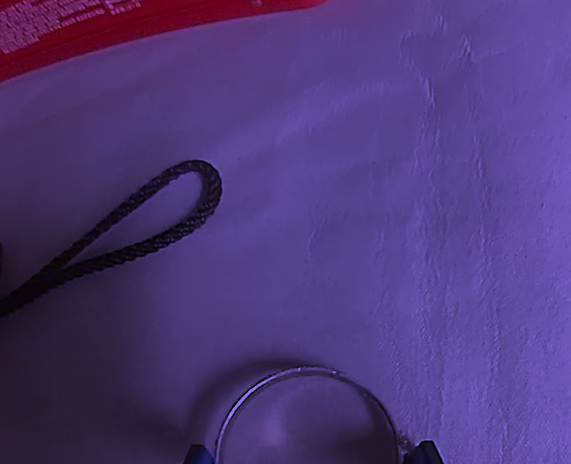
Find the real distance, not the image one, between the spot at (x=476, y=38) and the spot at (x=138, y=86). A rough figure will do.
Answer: Somewhere around 14cm.
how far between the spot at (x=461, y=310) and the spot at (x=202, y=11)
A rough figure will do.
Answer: Around 18cm, point to point.
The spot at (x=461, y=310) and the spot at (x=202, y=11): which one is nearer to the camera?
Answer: Going with the spot at (x=461, y=310).
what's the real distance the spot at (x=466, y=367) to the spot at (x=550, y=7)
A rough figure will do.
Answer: About 15cm, straight-line.
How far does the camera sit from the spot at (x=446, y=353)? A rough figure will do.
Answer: Its depth is about 13cm.
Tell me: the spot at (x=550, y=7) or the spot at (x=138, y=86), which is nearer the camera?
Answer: the spot at (x=550, y=7)
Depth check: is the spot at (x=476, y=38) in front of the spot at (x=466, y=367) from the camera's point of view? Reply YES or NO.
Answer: NO.
